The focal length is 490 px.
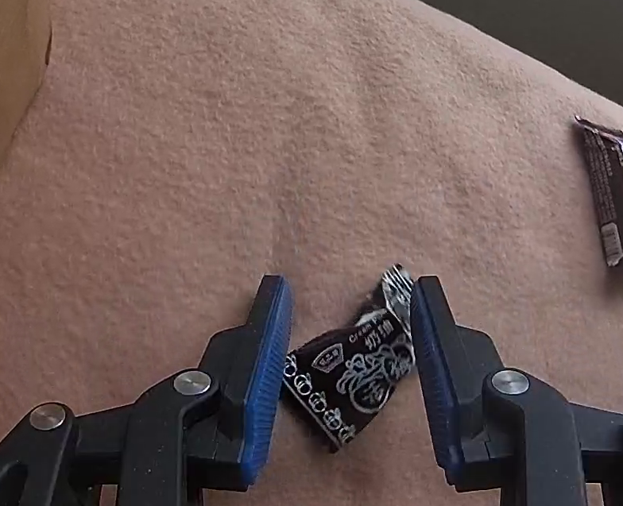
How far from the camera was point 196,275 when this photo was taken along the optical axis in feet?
0.40

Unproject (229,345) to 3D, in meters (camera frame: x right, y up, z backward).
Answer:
(-0.017, -0.019, -0.098)

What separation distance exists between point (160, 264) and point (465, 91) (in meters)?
0.13

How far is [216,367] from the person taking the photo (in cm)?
9.2

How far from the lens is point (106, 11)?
0.13 meters

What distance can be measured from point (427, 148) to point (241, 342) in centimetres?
9.9

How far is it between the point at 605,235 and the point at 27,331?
0.696 ft

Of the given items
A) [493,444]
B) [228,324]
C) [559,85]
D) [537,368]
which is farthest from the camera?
[559,85]

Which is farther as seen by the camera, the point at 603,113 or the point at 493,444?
the point at 603,113

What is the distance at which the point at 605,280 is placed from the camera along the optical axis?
181mm

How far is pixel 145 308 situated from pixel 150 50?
7.6 centimetres

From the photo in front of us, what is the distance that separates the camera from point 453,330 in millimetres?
97

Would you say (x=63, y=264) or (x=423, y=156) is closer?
(x=63, y=264)

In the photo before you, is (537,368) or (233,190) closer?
(233,190)

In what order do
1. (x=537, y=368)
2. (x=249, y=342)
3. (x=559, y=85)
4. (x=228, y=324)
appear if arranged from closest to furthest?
1. (x=249, y=342)
2. (x=228, y=324)
3. (x=537, y=368)
4. (x=559, y=85)

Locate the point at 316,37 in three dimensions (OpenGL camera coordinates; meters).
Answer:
(0.001, 0.073, -0.156)

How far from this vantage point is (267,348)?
3.79 inches

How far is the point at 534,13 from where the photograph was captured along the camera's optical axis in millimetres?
588

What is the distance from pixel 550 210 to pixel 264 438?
147 millimetres

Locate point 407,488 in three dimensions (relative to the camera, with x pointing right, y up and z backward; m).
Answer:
(0.026, -0.070, -0.129)

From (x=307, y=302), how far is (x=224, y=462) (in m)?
0.06

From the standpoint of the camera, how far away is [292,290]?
0.13 metres

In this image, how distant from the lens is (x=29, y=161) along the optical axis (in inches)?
4.38
